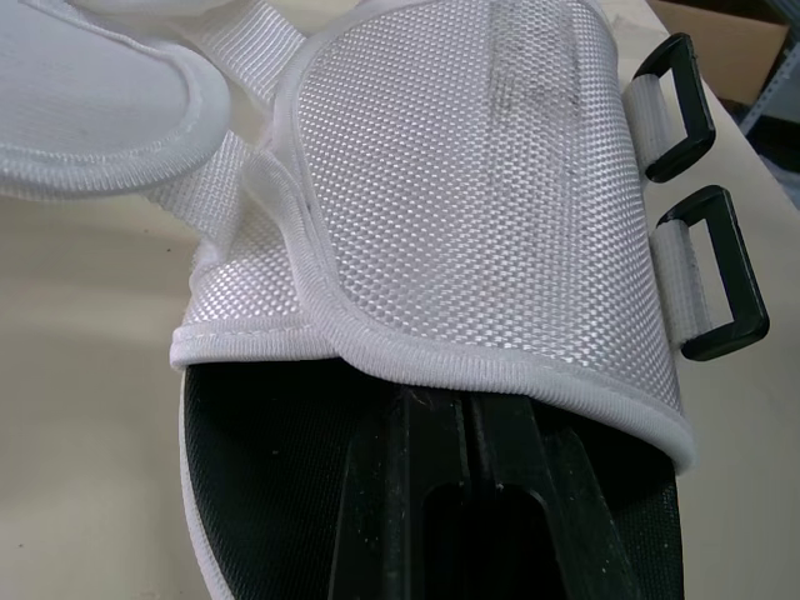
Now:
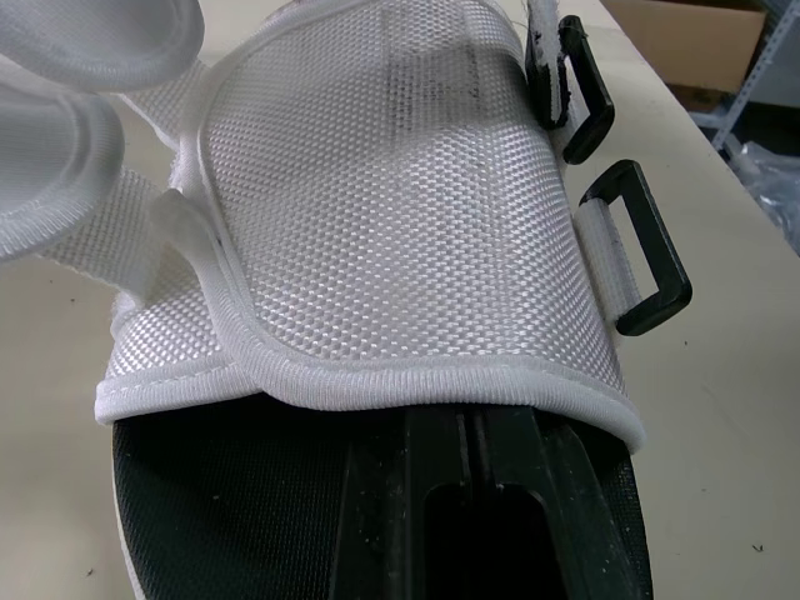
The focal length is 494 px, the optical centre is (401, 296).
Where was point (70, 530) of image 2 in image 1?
[120, 492]
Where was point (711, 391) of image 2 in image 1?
[741, 401]
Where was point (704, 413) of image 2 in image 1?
[734, 421]
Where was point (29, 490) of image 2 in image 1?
[77, 449]
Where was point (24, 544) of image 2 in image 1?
[76, 502]
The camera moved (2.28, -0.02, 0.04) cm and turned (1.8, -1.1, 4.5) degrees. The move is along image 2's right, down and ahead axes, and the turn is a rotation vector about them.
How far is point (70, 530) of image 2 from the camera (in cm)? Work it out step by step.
In image 1: (120, 492)
Lens distortion: small
With the camera's turn undone = (120, 492) rotated by (-1.8, 1.1, -4.5) degrees = (145, 529)
Parallax in x = 145 - 70 = 75 px
Pixels from centre = 145 - 401 = -256 px
Depth = (focal length * move right - pixels from centre * move ahead) / parallax = (494 * 2.28 - (-256) * 0.04) / 75 = (1126.32 - (-10.24)) / 75 = 1136.56 / 75 = 15.2 cm
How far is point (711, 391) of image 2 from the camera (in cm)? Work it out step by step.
In image 1: (741, 401)
Lens distortion: small
With the camera's turn undone = (741, 401) rotated by (-1.8, 1.1, -4.5) degrees = (765, 391)
Parallax in x = 765 - 711 = 54 px
Pixels from centre = 765 - 401 = 364 px
Depth = (focal length * move right - pixels from centre * move ahead) / parallax = (494 * 2.28 - 364 * 0.04) / 54 = (1126.32 - 14.56) / 54 = 1111.76 / 54 = 20.6 cm
